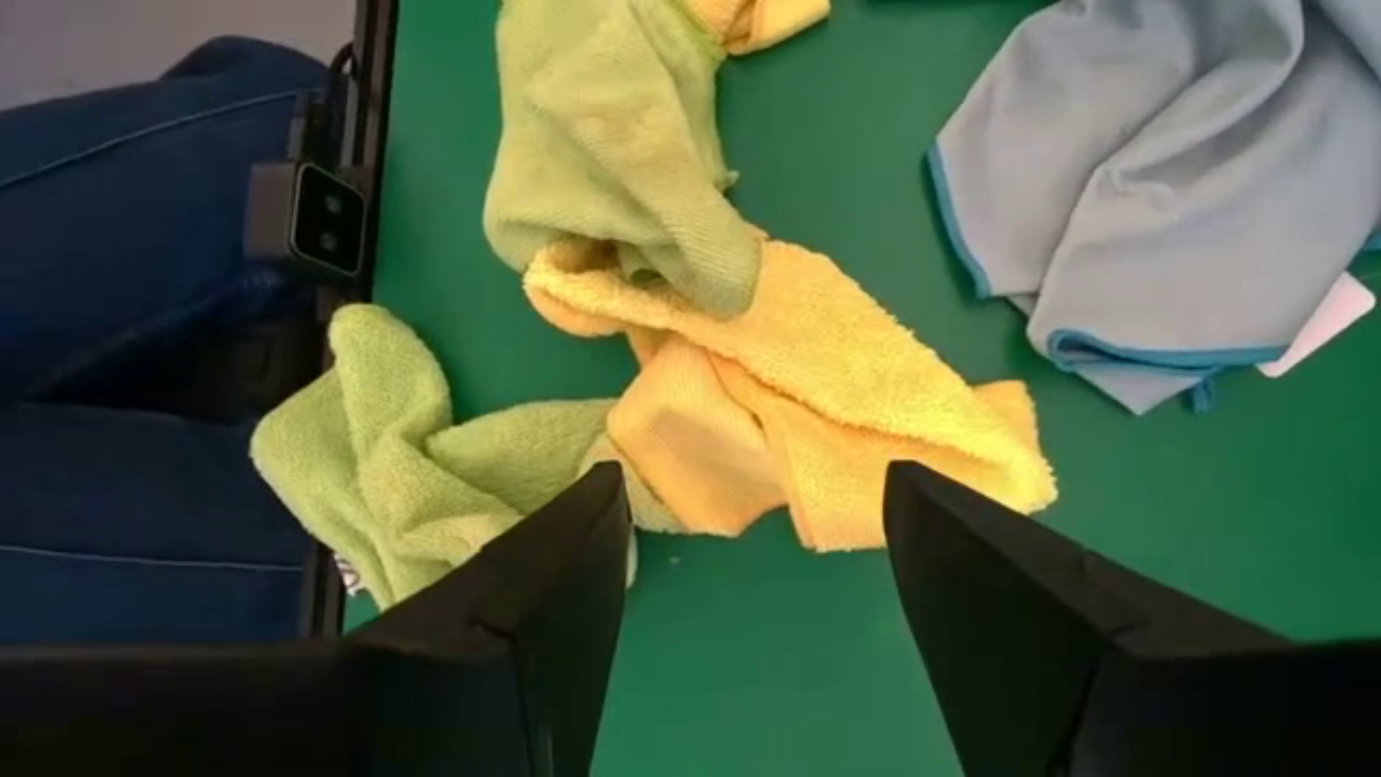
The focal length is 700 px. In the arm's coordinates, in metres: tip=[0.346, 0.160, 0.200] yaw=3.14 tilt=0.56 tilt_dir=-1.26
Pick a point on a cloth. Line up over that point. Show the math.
Cloth: pixel (788, 396)
Spot straight below the gripper: (799, 507)
Error right in the image ≈ -0.003 m
Error up in the image ≈ 0.044 m
Image right, in the arm's axes = (cos(yaw), sin(yaw)) = (cos(3.14), sin(3.14)) = (-1.000, 0.002)
Image up, in the arm's axes = (-sin(yaw), cos(yaw)) = (-0.002, -1.000)
Move = error right × image right + error up × image up = -0.003 × (-1.000, 0.002) + 0.044 × (-0.002, -1.000) = (0.003, -0.044) m
Goal = tip + move = (0.346, 0.160) + (0.003, -0.044) = (0.349, 0.116) m
Distance to move = √(0.003² + (-0.044)²) = 0.044 m
Lined up before the move (within 0.02 m)? 0.044 ≥ 0.02, so no
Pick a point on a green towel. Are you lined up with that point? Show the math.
Green towel: pixel (404, 486)
Spot straight below the gripper: (799, 507)
Error right in the image ≈ -0.161 m
Error up in the image ≈ 0.008 m
Image right, in the arm's axes = (cos(yaw), sin(yaw)) = (cos(3.14), sin(3.14)) = (-1.000, 0.002)
Image up, in the arm's axes = (-sin(yaw), cos(yaw)) = (-0.002, -1.000)
Move = error right × image right + error up × image up = -0.161 × (-1.000, 0.002) + 0.008 × (-0.002, -1.000) = (0.161, -0.008) m
Goal = tip + move = (0.346, 0.160) + (0.161, -0.008) = (0.507, 0.152) m
Distance to move = √(0.161² + (-0.008)²) = 0.161 m
Lined up (within 0.02 m)? 0.161 ≥ 0.02, so no
